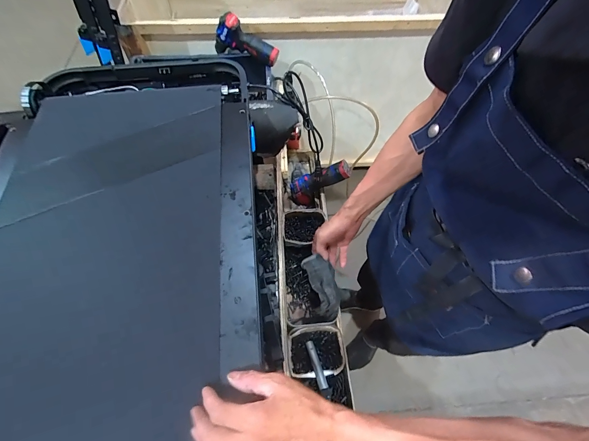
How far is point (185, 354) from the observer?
0.688 metres

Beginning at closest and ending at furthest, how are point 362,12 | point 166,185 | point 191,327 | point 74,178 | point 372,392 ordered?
point 74,178
point 166,185
point 191,327
point 372,392
point 362,12

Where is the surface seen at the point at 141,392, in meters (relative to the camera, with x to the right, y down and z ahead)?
(-0.336, 0.379, 0.639)

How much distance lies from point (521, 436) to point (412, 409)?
1024mm

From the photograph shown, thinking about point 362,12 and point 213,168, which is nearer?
point 213,168

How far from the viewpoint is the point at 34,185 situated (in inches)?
19.83

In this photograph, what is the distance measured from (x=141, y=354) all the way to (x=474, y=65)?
0.785 m

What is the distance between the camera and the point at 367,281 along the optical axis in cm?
117.5

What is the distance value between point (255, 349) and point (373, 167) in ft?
1.174

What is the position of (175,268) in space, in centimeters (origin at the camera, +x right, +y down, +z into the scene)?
(-28.0, 11.3, 68.8)

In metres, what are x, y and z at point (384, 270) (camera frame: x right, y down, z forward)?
(0.213, 0.119, 0.674)

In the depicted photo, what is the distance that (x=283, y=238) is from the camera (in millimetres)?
766

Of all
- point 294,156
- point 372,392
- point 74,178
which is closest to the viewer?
point 74,178

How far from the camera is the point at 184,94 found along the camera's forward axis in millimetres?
649

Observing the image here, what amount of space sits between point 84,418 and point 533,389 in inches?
58.32

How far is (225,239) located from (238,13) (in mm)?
1549

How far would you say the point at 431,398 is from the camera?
1.128 meters

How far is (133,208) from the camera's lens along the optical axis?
23.53 inches

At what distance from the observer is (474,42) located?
271mm

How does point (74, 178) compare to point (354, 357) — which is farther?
point (354, 357)

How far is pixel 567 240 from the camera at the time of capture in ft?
0.742

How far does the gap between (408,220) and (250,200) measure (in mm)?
277
